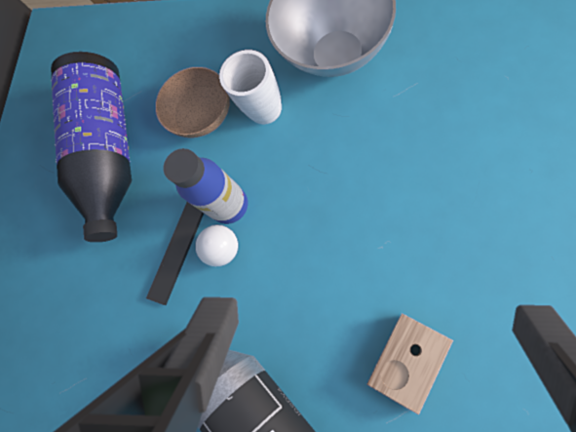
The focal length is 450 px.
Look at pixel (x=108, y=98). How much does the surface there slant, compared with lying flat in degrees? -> 67°
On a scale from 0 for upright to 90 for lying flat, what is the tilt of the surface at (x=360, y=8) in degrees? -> 33°
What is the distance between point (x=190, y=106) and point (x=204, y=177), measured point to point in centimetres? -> 16.1 centimetres
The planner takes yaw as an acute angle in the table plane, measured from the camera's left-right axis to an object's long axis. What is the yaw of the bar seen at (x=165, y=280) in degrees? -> 70°
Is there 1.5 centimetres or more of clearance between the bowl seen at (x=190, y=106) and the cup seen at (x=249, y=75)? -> no
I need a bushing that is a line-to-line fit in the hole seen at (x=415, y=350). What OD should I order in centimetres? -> 1.0 centimetres
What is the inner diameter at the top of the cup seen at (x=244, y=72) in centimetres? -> 4.2 centimetres
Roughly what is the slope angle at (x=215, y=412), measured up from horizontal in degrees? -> 9°
